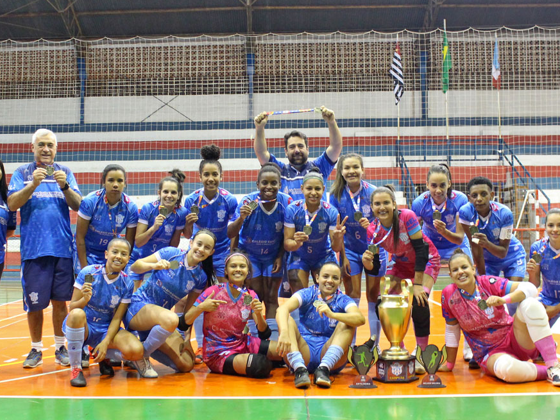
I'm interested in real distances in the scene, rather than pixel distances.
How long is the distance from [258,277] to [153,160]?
49.8ft

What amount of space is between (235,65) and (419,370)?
17.4 meters

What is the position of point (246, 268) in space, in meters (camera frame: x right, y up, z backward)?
(-0.29, -0.49, -4.99)

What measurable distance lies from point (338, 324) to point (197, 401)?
4.74 ft

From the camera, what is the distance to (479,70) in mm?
20771

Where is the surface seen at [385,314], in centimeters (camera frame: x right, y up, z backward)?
(85, -84, -487)

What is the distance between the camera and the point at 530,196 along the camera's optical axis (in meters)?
17.9

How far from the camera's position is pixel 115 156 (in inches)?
805

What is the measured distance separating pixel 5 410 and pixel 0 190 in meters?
2.25

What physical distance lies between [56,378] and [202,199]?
206cm

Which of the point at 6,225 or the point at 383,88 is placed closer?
the point at 6,225

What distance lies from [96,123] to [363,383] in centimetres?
1865

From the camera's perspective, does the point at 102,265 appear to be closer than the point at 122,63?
Yes

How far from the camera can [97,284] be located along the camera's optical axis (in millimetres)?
4896

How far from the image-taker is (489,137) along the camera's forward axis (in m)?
20.9

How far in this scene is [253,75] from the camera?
20779mm

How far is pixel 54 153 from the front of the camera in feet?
18.0

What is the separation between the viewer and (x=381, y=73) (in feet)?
68.6

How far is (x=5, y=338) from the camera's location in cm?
702

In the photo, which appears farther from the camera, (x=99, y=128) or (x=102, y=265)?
(x=99, y=128)

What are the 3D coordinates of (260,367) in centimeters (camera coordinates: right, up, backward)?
(-16, -128, -487)
